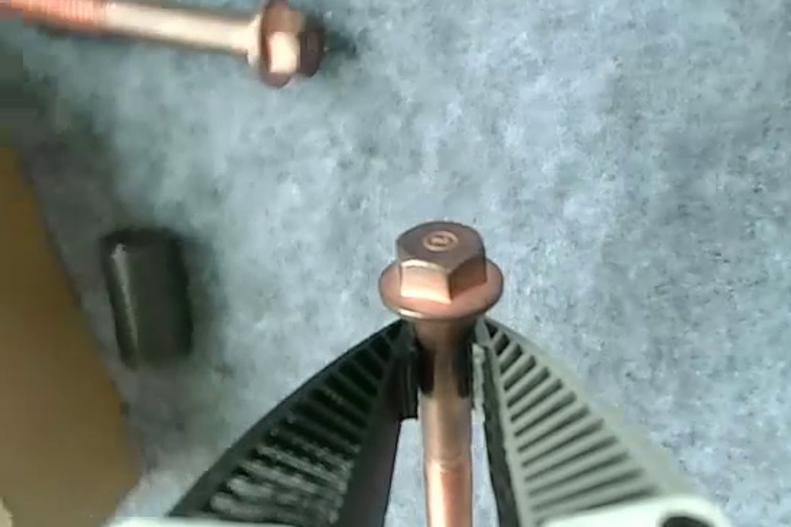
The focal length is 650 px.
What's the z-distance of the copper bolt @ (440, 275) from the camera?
approx. 10.4 centimeters
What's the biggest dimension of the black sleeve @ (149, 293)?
approx. 3.6 centimeters
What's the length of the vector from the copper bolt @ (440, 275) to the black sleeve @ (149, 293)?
approx. 9.6 centimeters
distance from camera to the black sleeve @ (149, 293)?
approx. 16.3 centimeters
